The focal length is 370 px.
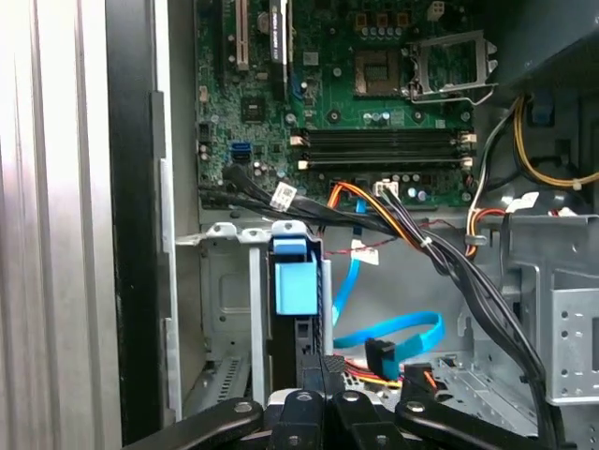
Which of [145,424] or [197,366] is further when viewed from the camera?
[197,366]

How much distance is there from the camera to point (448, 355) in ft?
1.160

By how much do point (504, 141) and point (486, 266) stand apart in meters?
0.124

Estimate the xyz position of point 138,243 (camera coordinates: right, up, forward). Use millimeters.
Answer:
(-73, -6, 170)

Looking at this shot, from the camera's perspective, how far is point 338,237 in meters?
0.284

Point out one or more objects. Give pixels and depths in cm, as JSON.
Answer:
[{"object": "disk", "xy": [295, 287], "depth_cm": 19.0}]

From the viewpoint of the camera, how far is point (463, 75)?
1.057 feet

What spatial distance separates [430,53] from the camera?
324mm

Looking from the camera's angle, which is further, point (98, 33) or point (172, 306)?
point (98, 33)

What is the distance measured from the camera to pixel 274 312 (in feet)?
0.635

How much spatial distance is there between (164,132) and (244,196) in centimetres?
10.5

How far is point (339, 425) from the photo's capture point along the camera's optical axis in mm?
104

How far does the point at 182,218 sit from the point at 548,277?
256 millimetres

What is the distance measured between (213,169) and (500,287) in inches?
9.60

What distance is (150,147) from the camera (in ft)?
0.558

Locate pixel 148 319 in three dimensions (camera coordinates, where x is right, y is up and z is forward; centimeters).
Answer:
(-6.9, -4.2, 17.1)

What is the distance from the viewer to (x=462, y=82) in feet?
1.059

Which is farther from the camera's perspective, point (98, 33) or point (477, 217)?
point (98, 33)
